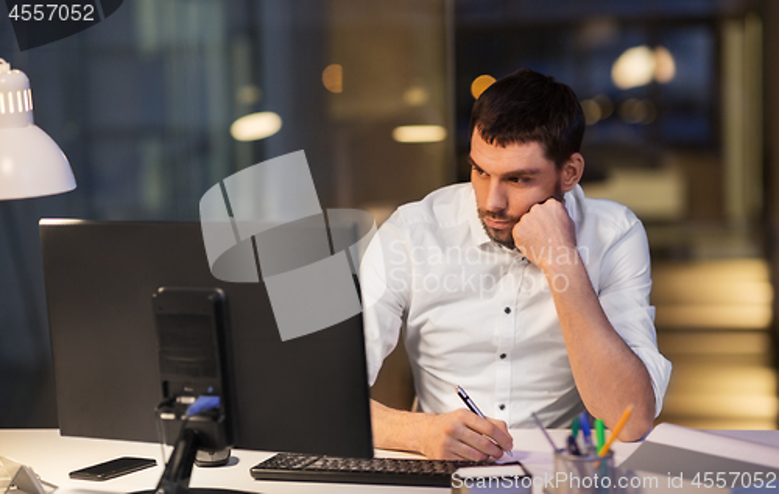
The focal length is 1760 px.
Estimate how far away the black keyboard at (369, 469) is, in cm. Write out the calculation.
Edges: (251, 475), (486, 464)
True size ≈ 34.2 cm
Size in the image = √((486 - 251)² + (475 - 464)²) = 235 px
Distance from the camera = focal length · true size / size in the image = 1760 · 34.2 / 235 = 256.1 cm
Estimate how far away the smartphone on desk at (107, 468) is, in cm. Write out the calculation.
Edges: (76, 479), (151, 458)
True size ≈ 11.5 cm
Size in the image = √((151 - 76)² + (479 - 458)²) = 78 px
Distance from the camera = focal length · true size / size in the image = 1760 · 11.5 / 78 = 259.5 cm
